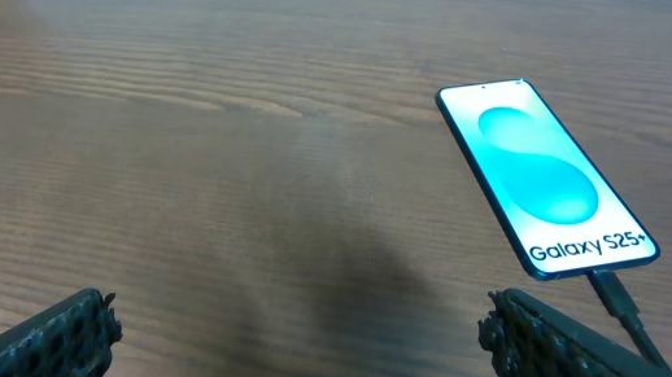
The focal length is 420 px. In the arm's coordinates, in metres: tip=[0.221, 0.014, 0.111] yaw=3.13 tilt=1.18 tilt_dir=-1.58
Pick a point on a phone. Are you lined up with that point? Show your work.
Phone: at (545, 178)
Going straight down, the gripper lands: below the picture
Gap right in the picture ~ 0.158 m
Gap up in the picture ~ 0.134 m
Picture right, in the arm's axes = (cos(yaw), sin(yaw)) = (cos(3.13), sin(3.13)) = (-1.000, 0.012)
Picture up, in the arm's axes = (-sin(yaw), cos(yaw)) = (-0.012, -1.000)
Move = gap right * picture right + gap up * picture up = 0.158 * (-1.000, 0.012) + 0.134 * (-0.012, -1.000) = (-0.160, -0.132) m
New position = tip + move = (0.221, 0.014) + (-0.160, -0.132) = (0.061, -0.118) m
Distance to move = sqrt((-0.160)**2 + (-0.132)**2) = 0.207 m
Lined up (within 0.02 m)? 0.207 >= 0.02, so no
